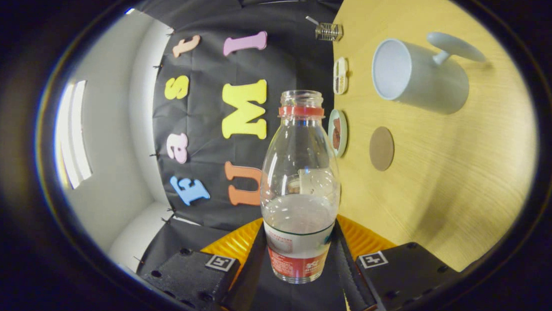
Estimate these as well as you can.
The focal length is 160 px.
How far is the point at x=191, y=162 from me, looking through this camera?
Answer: Around 969 mm
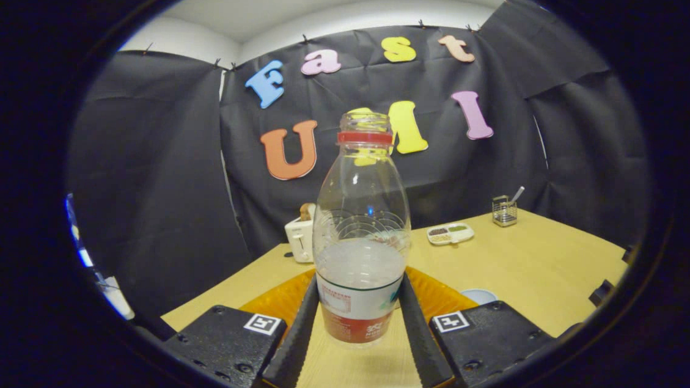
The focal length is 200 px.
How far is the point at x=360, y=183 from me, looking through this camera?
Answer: Around 102 mm
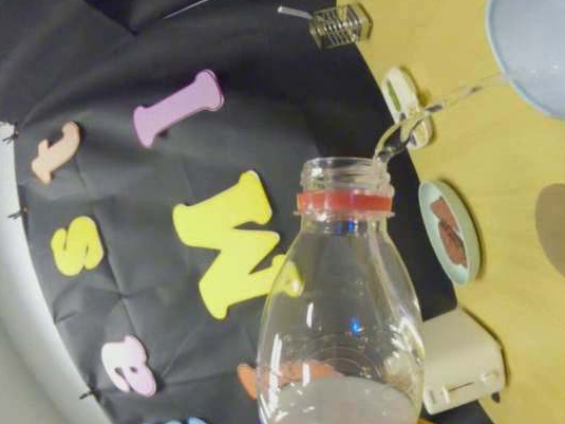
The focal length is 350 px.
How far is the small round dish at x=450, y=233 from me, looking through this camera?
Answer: Around 487 mm
